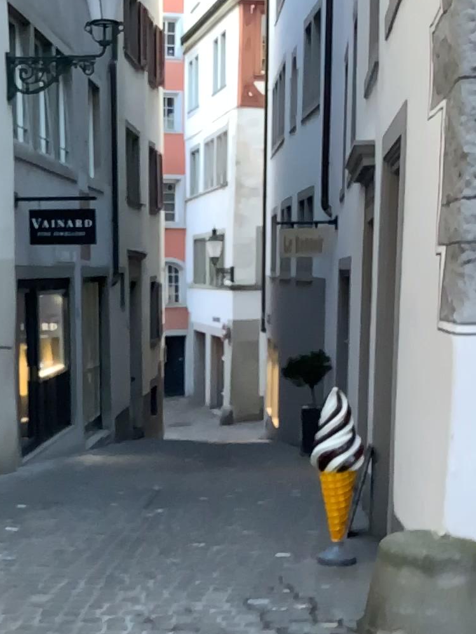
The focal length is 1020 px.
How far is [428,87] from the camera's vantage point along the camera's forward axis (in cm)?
428

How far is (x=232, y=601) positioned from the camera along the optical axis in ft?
14.7

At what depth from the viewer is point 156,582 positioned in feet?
15.8

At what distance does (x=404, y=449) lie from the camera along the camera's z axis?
4.67 m

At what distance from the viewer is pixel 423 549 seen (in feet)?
11.8

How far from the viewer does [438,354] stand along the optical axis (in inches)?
148
